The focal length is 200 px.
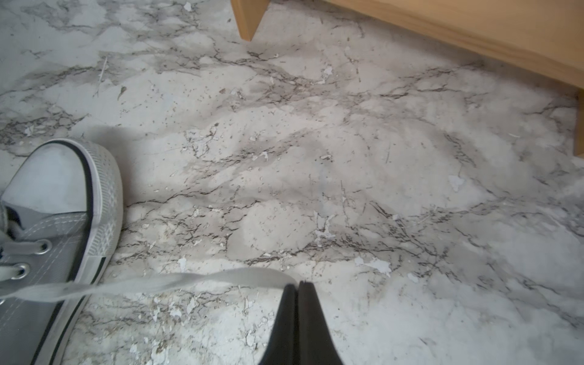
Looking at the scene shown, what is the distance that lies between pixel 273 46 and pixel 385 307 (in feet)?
0.878

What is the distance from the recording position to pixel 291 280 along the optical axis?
7.04 inches

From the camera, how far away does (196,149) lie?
7.98 inches

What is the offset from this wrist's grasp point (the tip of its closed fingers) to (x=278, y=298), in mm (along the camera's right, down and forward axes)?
(-14, 43, 80)

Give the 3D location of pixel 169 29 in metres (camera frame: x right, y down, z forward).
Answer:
(-0.141, -0.161, 0.233)

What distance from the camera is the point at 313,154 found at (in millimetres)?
203

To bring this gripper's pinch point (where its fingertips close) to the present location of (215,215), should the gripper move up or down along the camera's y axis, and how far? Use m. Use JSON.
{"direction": "up", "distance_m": 0.021}

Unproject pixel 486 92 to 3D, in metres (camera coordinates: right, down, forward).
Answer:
(0.209, -0.089, 0.220)

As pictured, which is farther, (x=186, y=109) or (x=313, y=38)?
(x=313, y=38)

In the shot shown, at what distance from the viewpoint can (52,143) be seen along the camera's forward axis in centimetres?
15.9

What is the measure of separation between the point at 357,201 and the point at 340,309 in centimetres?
8.9

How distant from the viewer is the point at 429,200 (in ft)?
0.641

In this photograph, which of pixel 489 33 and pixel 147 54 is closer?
pixel 489 33

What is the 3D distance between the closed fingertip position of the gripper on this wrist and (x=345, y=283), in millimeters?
101

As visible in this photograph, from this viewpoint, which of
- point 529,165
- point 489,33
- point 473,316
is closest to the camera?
point 489,33

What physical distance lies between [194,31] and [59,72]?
0.489ft

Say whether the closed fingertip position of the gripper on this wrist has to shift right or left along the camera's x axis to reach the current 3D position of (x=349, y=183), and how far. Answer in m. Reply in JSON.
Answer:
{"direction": "right", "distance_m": 0.053}

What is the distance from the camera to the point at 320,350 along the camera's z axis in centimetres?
6.0

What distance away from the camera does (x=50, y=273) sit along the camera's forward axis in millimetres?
142

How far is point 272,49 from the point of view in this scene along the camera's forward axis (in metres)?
0.228

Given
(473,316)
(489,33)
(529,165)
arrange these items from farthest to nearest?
1. (529,165)
2. (473,316)
3. (489,33)

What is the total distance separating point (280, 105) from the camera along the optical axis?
0.702 feet

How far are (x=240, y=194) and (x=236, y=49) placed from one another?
0.153m

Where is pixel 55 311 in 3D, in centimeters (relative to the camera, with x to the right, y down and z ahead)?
(-17.1, 8.7, 14.6)

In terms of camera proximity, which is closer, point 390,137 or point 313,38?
point 390,137

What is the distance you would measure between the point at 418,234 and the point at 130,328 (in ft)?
0.857
